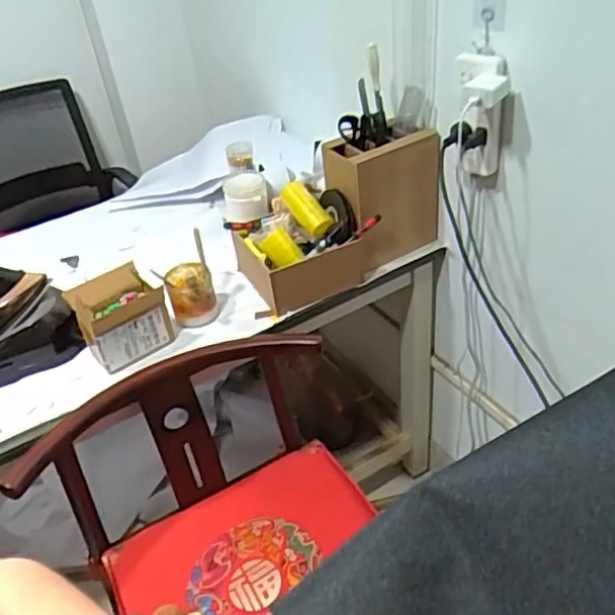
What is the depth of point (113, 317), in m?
1.04
